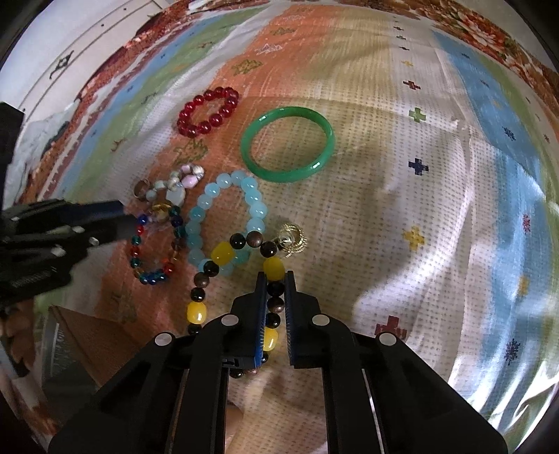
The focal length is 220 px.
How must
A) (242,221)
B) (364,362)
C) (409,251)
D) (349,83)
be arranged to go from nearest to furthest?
(364,362) → (409,251) → (242,221) → (349,83)

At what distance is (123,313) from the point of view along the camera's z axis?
13.8 cm

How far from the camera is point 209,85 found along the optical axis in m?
0.208

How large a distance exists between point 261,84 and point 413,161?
16.6 cm

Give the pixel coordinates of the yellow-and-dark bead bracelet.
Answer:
(224, 257)

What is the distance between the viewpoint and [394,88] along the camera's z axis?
0.156 m

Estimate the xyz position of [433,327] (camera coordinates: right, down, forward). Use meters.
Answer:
(0.093, 0.060, 0.094)

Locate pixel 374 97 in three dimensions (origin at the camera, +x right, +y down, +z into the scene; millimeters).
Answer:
(88, -119, 155)

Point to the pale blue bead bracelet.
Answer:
(227, 213)

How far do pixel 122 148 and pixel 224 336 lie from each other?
0.857 ft

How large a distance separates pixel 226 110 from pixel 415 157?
6.70 inches

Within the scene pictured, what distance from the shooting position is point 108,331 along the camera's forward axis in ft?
0.383

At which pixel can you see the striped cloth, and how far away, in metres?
(437, 210), 0.117 metres

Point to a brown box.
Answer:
(87, 335)

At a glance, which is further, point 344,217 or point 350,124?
point 350,124

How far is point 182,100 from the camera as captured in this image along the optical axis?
0.208 meters

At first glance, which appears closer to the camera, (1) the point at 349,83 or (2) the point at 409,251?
(2) the point at 409,251

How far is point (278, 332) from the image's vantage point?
115 millimetres

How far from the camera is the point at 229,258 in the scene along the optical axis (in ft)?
0.409

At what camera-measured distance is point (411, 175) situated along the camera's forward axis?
12.8 centimetres

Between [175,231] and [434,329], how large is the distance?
0.186 meters
